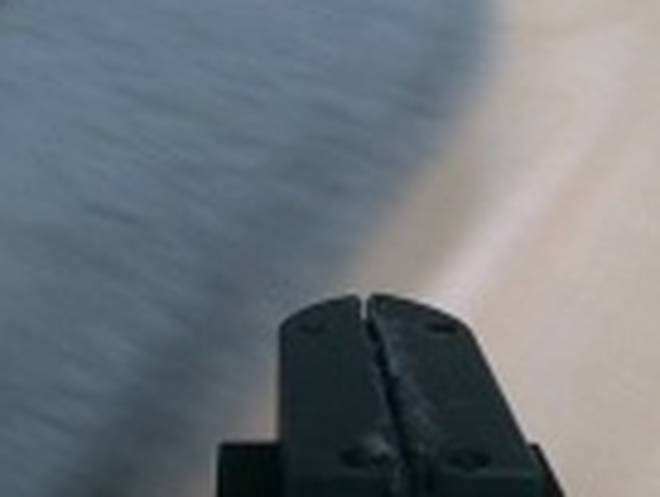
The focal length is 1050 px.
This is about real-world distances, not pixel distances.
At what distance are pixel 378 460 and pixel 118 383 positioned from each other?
82 millimetres

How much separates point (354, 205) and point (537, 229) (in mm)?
32

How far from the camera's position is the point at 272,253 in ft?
0.570

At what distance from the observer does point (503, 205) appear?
18.6 cm

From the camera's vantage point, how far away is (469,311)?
0.572ft

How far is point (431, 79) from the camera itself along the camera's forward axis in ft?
0.642

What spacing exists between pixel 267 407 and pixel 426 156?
0.056m

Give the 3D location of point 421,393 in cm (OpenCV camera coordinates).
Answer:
(0.8, 1.3, 9.0)

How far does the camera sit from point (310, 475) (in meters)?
0.079

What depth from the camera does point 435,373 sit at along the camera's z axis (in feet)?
0.310

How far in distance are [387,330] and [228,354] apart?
66mm

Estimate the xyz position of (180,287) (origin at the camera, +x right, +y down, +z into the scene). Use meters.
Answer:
(-0.024, 0.006, 0.164)

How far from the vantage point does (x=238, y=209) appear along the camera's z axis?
172 millimetres

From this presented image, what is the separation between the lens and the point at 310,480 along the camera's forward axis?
0.258 ft

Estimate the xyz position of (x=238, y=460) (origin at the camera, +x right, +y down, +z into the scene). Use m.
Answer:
(-0.008, 0.019, 0.090)

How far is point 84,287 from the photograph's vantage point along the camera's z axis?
0.159 m
